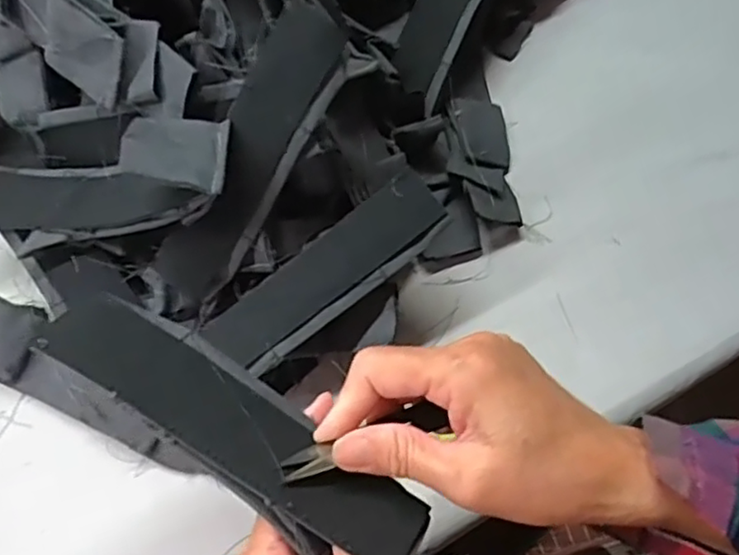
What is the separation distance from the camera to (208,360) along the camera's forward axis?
0.957 feet

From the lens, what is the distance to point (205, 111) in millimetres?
388

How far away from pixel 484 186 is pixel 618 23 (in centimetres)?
22.6

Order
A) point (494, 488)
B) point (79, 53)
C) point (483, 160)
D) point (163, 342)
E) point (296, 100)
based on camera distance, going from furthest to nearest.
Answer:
point (483, 160) → point (79, 53) → point (296, 100) → point (163, 342) → point (494, 488)

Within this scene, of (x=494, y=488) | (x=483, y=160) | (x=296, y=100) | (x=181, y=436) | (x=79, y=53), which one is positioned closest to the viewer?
(x=494, y=488)

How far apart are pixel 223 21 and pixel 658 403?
0.364 metres

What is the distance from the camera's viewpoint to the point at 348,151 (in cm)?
39.9

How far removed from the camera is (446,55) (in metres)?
0.457

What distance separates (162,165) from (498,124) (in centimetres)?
25.3

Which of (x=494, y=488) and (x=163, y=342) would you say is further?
(x=163, y=342)

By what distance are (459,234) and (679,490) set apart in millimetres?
257

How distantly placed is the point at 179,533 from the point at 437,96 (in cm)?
33.3

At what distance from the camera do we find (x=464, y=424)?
0.812 ft

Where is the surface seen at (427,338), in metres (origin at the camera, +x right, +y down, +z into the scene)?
(0.040, 0.041, 0.437)

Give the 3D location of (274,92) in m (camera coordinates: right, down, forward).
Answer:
(-0.051, -0.101, 0.364)

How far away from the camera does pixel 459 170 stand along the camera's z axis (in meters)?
0.451

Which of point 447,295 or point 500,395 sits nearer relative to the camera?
point 500,395

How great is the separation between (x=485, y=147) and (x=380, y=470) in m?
0.286

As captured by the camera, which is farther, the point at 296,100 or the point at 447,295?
the point at 447,295

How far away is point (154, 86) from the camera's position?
1.261ft

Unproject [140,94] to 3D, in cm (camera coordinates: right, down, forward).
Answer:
(-13.0, -10.4, 38.7)

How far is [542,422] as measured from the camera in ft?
0.788

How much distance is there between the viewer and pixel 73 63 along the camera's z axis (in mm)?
405
